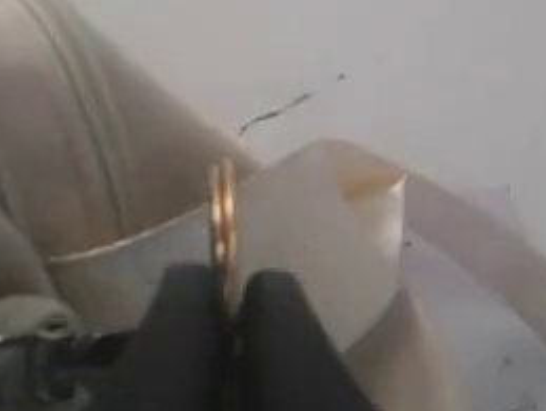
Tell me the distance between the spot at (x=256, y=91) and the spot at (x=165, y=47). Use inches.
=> 1.3 in
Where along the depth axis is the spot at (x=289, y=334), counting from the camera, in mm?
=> 102 mm
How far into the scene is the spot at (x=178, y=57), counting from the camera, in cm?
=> 33.5 cm
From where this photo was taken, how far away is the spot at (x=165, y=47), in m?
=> 0.336 m
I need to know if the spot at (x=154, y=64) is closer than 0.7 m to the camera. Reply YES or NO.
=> YES
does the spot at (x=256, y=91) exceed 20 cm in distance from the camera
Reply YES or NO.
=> YES
